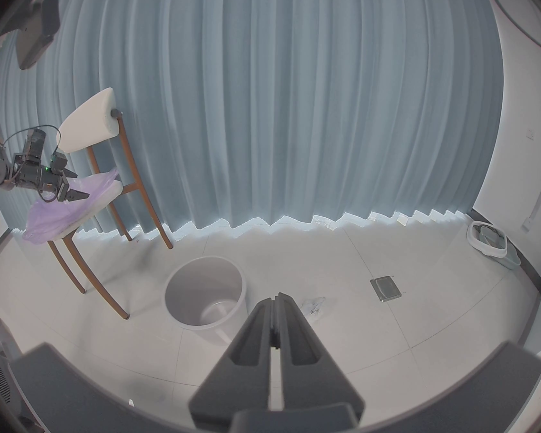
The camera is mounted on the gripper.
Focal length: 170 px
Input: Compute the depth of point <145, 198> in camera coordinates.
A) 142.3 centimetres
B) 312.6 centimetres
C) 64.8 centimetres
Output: C
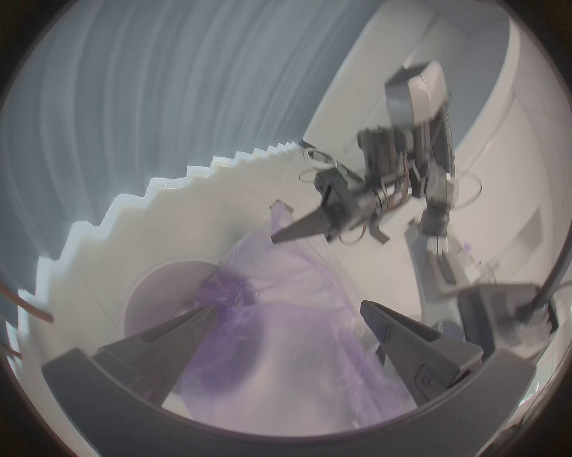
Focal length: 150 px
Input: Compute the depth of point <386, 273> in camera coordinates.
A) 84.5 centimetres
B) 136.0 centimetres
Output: A
